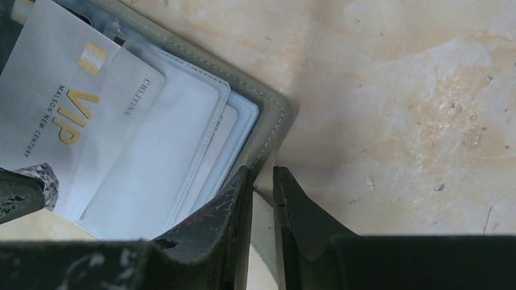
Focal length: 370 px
width of the silvery credit card at <75, 93> in scene - 5.4 centimetres
camera range to the silvery credit card at <75, 93> - 14.4 centimetres
